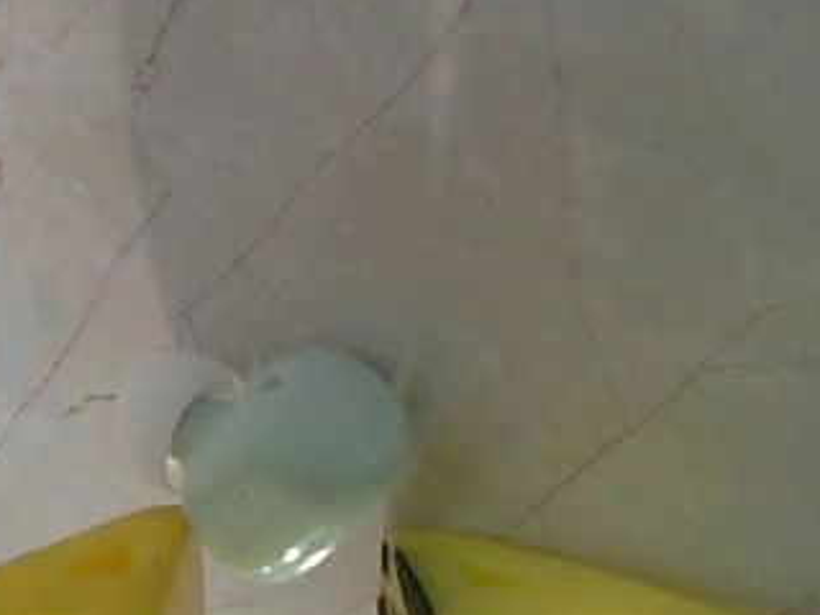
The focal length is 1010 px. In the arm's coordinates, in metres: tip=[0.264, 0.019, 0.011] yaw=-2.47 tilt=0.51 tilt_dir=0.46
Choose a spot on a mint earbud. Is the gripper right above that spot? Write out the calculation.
Mint earbud: pixel (290, 459)
Going straight down, the gripper lands at: (298, 560)
Offset right in the image ~ 0.002 m
Offset up in the image ~ 0.014 m
Image right, in the arm's axes = (cos(yaw), sin(yaw)) = (cos(-2.47), sin(-2.47)) = (-0.783, -0.622)
Image up, in the arm's axes = (-sin(yaw), cos(yaw)) = (0.622, -0.783)
Move = offset right * image right + offset up * image up = 0.002 * (-0.783, -0.622) + 0.014 * (0.622, -0.783) = (0.007, -0.012) m
Target = tip + move = (0.264, 0.019) + (0.007, -0.012) = (0.271, 0.007) m
Length of the move = sqrt(0.007**2 + (-0.012)**2) = 0.014 m
Lined up (within 0.02 m)? 0.014 < 0.02, so yes
